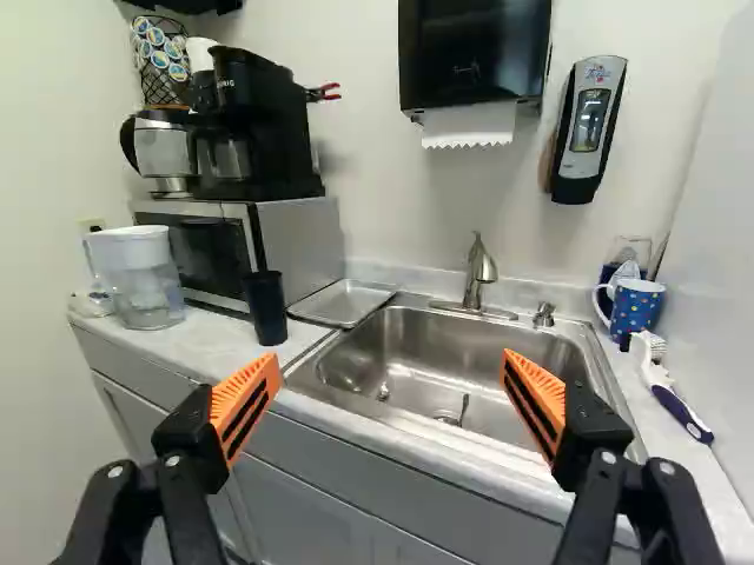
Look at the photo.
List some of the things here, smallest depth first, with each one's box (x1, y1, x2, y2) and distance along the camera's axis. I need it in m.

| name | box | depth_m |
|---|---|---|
| black paper towel dispenser | [398, 0, 551, 112] | 0.561 |
| dish brush | [629, 331, 714, 445] | 0.583 |
| blue polka dot mug | [597, 279, 667, 343] | 0.620 |
| black cup | [243, 271, 287, 346] | 0.623 |
| metal faucet | [462, 231, 498, 311] | 0.655 |
| silver microwave | [131, 197, 344, 313] | 0.745 |
| black coffee maker | [192, 46, 324, 201] | 0.752 |
| metal faucet | [533, 301, 556, 328] | 0.764 |
| stainless steel sink | [287, 294, 630, 451] | 0.879 |
| metal tray | [287, 279, 396, 328] | 0.911 |

